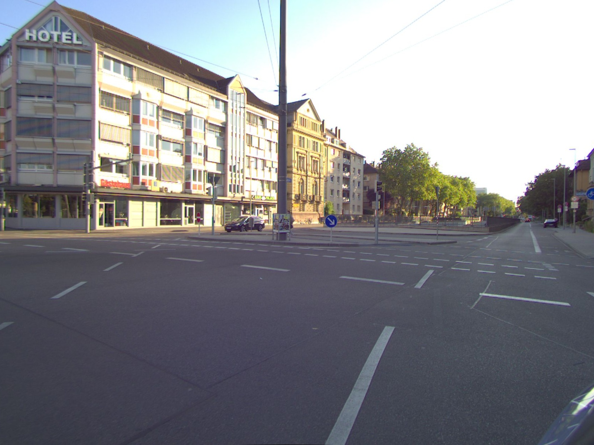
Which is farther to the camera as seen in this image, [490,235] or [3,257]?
[490,235]

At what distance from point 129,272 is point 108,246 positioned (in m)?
7.18

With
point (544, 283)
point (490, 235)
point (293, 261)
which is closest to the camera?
point (544, 283)

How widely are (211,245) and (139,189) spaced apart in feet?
79.5

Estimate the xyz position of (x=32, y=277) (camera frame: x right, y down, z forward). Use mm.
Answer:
(-5671, 1147, 7756)

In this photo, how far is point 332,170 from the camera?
7750 cm

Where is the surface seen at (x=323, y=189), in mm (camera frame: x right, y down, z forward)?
(5136, -6170, 70885)

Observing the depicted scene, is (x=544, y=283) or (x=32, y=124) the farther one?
(x=32, y=124)

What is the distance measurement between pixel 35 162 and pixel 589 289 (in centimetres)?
3868

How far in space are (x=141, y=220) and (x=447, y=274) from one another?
113ft

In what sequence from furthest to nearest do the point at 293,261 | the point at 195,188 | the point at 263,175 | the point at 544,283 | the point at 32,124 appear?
the point at 263,175
the point at 195,188
the point at 32,124
the point at 293,261
the point at 544,283

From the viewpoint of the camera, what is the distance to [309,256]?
12.4 m

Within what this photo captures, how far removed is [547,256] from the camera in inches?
613

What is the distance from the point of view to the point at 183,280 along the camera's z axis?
7.83m

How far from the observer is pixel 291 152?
61965 millimetres

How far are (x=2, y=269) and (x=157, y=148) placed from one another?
1278 inches

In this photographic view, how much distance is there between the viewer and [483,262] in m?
12.6

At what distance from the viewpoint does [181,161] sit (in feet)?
137

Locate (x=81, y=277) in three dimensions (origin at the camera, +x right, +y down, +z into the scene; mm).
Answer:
(-4691, 1161, 7907)

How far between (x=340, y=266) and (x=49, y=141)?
32.8m

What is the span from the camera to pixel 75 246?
48.5 feet

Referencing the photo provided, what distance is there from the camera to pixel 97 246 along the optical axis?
14.6 meters
